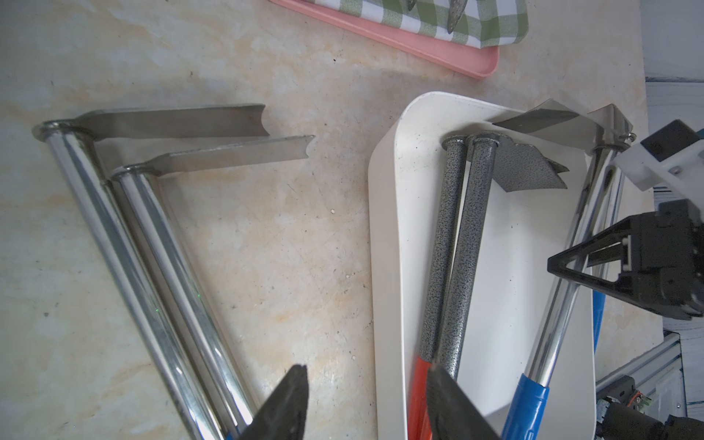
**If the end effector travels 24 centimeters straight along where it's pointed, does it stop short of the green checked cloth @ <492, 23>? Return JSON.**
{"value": true}

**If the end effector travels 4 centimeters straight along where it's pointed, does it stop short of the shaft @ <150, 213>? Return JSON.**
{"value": true}

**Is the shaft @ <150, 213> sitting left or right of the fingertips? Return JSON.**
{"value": "left"}

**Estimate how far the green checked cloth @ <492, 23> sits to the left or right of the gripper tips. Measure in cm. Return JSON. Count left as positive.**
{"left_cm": -17.1}

